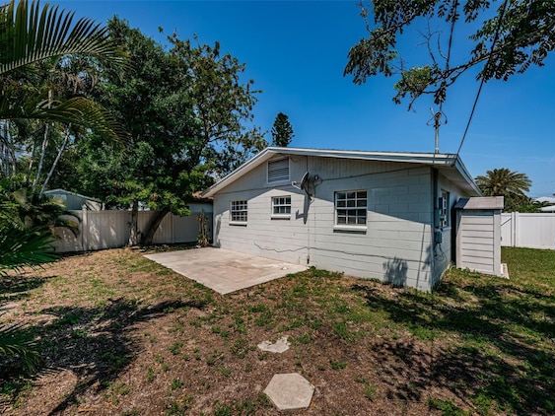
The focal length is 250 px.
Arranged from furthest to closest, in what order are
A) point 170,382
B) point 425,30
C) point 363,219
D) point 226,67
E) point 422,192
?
point 226,67
point 363,219
point 422,192
point 425,30
point 170,382

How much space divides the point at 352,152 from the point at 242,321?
4.85m

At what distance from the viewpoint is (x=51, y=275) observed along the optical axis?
24.0 feet

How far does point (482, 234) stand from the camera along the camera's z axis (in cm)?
726

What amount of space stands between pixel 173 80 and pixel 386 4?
11313mm

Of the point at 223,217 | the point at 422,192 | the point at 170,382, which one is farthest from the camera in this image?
the point at 223,217

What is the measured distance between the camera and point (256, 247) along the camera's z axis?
10154 millimetres

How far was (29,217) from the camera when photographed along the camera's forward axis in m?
9.15

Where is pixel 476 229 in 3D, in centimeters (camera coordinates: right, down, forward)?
(599, 64, 736)

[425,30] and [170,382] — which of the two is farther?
[425,30]

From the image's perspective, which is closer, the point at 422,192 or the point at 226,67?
the point at 422,192

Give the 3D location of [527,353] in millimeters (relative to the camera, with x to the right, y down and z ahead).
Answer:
(3417, 1983, 3323)

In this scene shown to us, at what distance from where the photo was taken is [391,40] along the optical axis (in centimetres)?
433

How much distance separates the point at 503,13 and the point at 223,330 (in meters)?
6.27

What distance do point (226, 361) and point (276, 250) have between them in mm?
6055

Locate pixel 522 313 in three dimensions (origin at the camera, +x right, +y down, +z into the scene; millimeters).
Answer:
(4577, 1974, 4542)

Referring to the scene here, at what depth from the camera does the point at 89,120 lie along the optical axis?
2787 mm

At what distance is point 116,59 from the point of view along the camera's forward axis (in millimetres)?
2789

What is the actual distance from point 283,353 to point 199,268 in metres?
5.26

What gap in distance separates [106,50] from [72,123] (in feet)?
2.81

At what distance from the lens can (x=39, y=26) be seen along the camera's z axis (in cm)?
220

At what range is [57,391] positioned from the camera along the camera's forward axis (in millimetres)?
2679

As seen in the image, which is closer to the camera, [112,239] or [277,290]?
[277,290]
